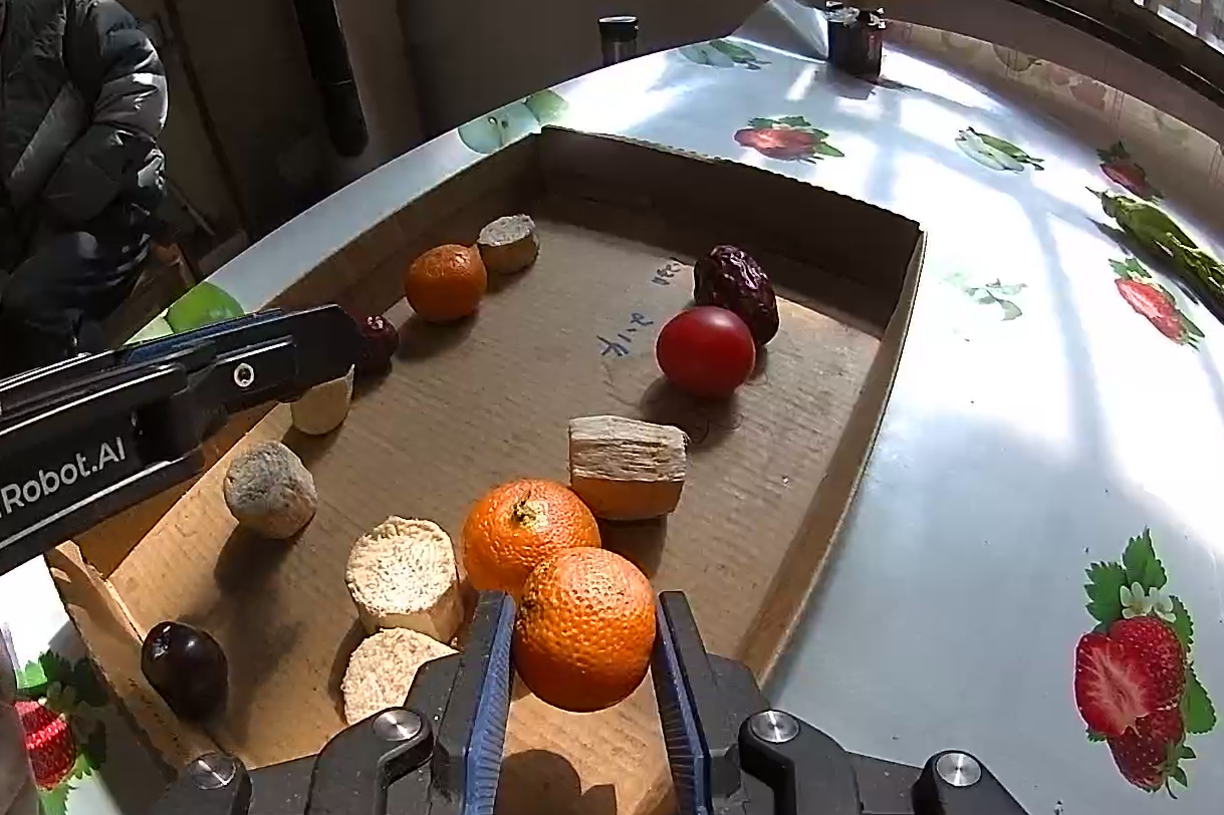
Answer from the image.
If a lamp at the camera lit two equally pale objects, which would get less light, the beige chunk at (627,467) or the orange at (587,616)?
The beige chunk.
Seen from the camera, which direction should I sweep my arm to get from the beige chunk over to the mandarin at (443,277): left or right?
Left.
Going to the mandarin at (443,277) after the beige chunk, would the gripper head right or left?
Left.
